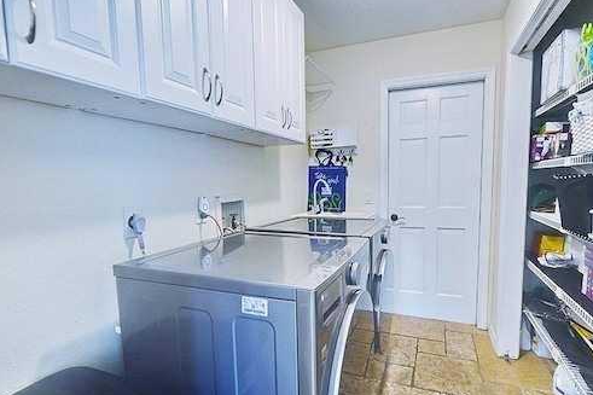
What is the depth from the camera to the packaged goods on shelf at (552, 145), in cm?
173.6
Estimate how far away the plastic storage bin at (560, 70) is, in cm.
150.1
